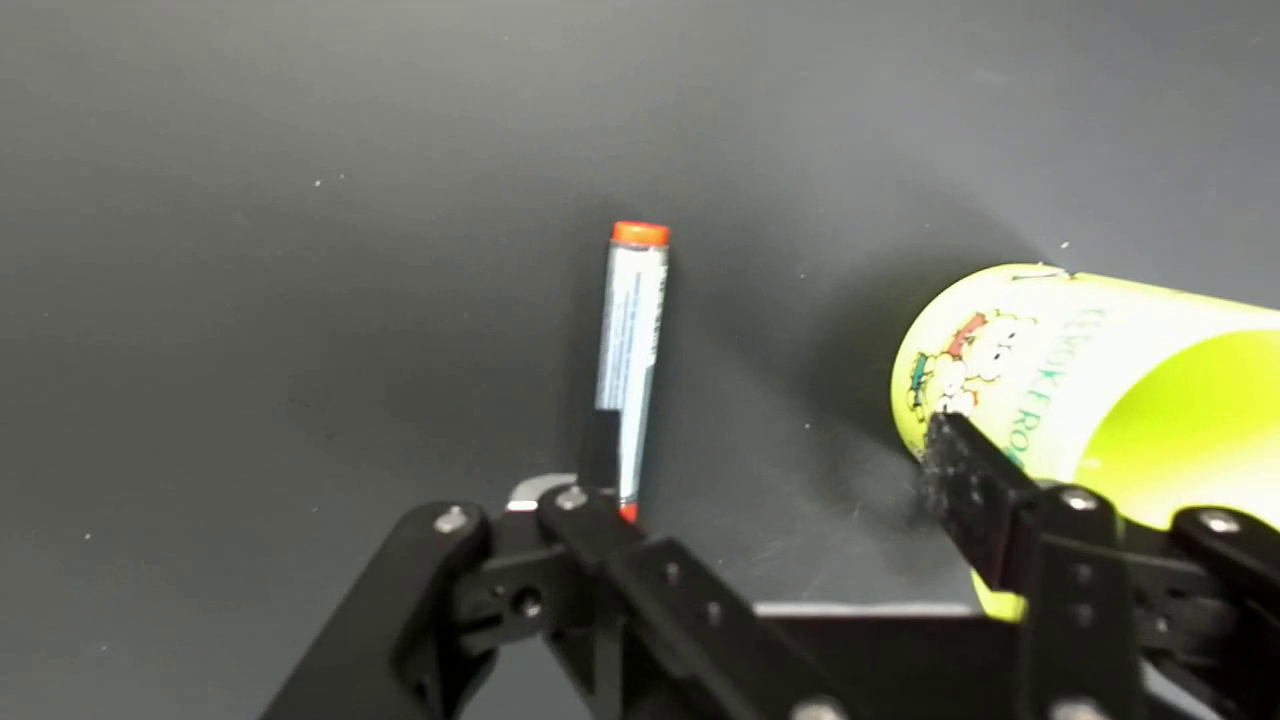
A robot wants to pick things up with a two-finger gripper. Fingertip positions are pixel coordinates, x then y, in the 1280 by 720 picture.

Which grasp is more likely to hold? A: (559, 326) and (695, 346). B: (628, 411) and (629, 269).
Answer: A

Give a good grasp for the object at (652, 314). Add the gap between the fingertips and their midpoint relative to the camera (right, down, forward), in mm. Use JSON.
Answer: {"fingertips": [[566, 342], [689, 354]], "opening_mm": 42, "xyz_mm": [-5, -5, 249]}

